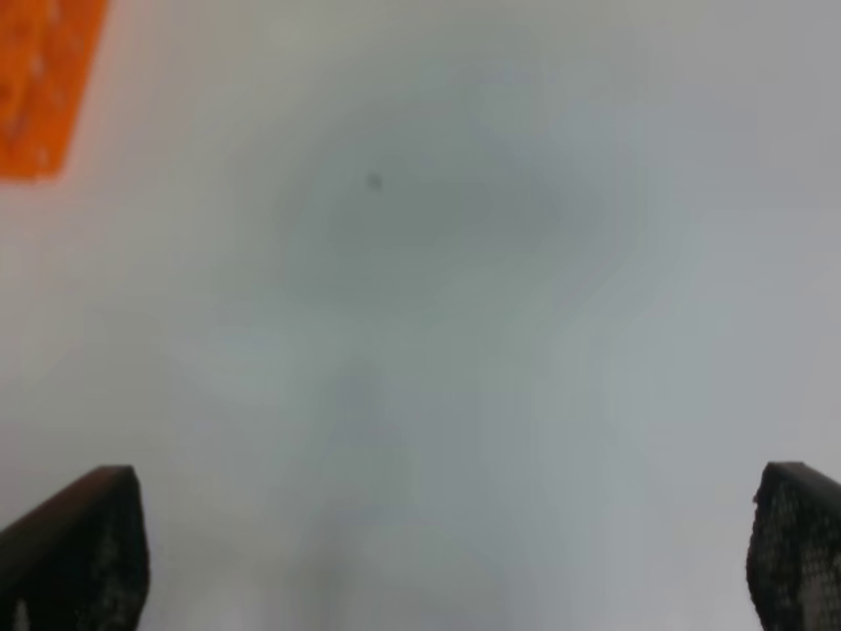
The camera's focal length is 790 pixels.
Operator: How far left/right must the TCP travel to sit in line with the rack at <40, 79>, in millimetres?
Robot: 185 millimetres to the left or so.
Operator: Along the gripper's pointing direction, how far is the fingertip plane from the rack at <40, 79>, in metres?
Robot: That'd be 0.30 metres.
